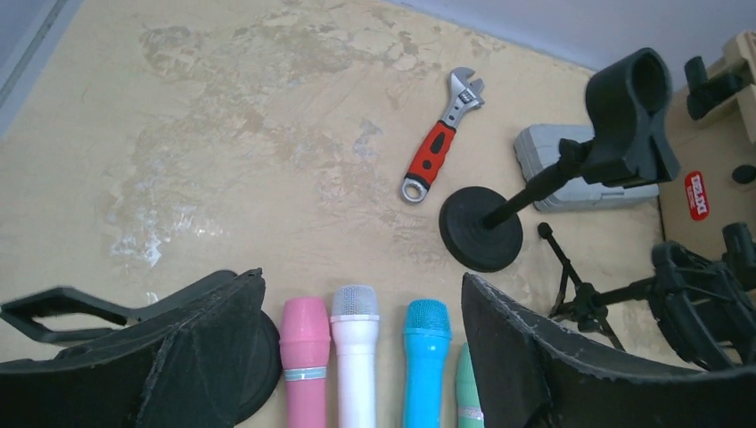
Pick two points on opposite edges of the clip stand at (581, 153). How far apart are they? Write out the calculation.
Actual span ≈ 24.6 cm
Edge pixels: (439, 228), (666, 109)
Span in the image = √((666 − 439)² + (228 − 109)²) = 256 px
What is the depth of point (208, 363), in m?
0.098
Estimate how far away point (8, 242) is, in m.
0.328
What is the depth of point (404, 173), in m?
0.477
